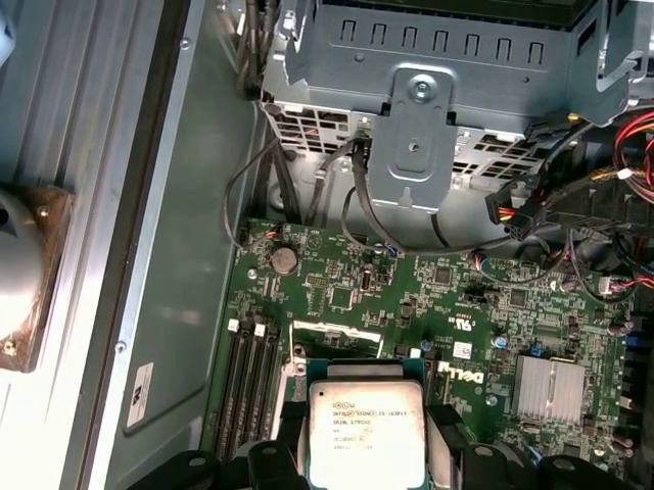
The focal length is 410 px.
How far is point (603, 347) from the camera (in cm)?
29.7
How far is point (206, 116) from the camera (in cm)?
22.5
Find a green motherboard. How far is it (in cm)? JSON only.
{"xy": [312, 295], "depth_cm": 31.5}
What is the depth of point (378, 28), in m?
0.25
